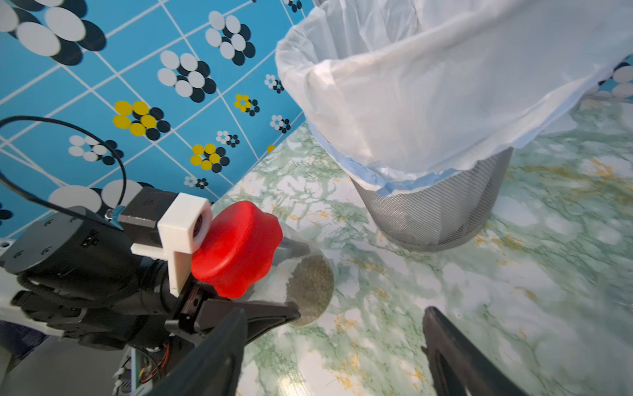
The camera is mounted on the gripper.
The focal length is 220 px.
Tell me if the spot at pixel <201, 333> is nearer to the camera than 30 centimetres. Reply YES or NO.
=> YES
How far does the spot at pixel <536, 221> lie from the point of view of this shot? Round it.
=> 29 centimetres
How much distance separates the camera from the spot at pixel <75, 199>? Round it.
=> 49 centimetres
